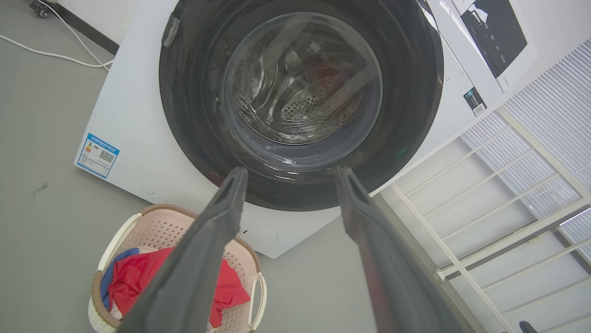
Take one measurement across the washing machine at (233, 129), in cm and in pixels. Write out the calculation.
True span ≈ 79.8 cm
Opposite edges: (86, 129), (462, 129)
Span in pixels = 462 - 86 = 376 px
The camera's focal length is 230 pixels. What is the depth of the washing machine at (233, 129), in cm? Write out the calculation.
Distance = focal length * true span / span in pixels = 230 * 79.8 / 376 = 48.8 cm
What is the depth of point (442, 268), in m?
1.827
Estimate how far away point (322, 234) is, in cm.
108.9
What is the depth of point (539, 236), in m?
1.482
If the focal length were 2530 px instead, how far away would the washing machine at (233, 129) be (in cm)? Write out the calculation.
Distance = focal length * true span / span in pixels = 2530 * 79.8 / 376 = 537.0 cm
